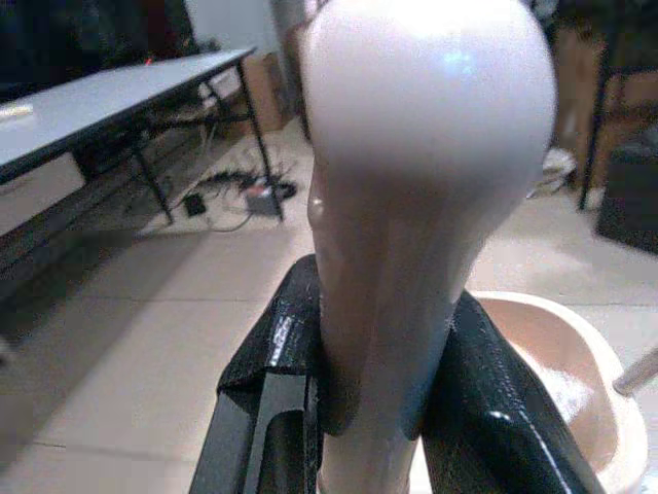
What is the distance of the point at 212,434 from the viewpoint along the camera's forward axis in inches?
2.36

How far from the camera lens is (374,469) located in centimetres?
7.8

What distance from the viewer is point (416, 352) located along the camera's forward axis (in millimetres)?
58

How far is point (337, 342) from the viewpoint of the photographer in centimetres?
6.1

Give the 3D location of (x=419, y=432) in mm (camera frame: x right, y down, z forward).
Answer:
(15, 32, 73)

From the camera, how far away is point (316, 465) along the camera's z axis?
6.2 cm

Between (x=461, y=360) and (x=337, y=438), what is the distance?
0.093ft

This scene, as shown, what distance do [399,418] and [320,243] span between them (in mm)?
32

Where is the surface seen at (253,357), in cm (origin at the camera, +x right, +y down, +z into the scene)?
(-1.3, 1.7, 6.5)

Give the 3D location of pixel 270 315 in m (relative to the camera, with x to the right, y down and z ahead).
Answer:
(-0.013, 0.013, 0.082)

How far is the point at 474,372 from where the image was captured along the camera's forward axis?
6.0 centimetres

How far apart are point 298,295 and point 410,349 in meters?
0.02

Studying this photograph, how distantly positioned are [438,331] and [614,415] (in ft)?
1.56

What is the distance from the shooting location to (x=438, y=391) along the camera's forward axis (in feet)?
0.21

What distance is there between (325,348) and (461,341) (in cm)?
2.1

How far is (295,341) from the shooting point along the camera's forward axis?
0.06m

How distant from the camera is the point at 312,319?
67 millimetres

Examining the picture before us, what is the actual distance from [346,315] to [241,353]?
33mm
